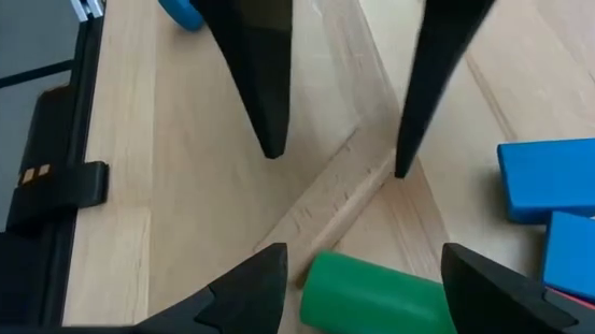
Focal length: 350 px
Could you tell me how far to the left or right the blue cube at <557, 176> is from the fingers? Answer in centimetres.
7.5 to the right
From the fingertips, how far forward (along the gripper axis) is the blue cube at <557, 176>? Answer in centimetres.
3.0
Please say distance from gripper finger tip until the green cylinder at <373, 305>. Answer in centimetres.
2.3
